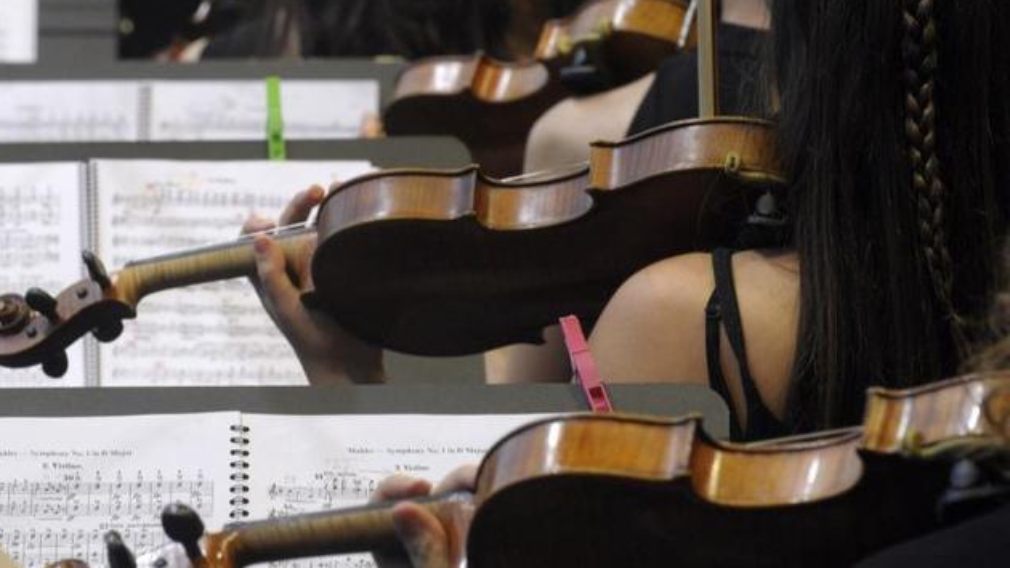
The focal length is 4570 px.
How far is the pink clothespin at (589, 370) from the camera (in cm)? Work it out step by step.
Edge pixels: (564, 317), (603, 413)
Actual span ≈ 7.9 cm
Apparent span = √((603 − 564)² + (413 − 317)²) = 104 px
Distance from the camera = focal length × actual span ÷ apparent span = 4570 × 7.9 ÷ 104 = 347.1 cm
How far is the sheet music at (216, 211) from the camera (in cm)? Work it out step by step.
Edge pixels: (96, 167), (371, 167)
Actual span ≈ 28.9 cm
Apparent span = 371 − 96 = 275 px
Distance from the camera = focal length × actual span ÷ apparent span = 4570 × 28.9 ÷ 275 = 480.3 cm
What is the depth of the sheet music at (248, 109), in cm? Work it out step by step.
Edge pixels: (148, 109), (379, 107)
Actual span ≈ 29.9 cm
Apparent span = √((379 − 148)² + (109 − 107)²) = 231 px
Distance from the camera = focal length × actual span ÷ apparent span = 4570 × 29.9 ÷ 231 = 591.5 cm
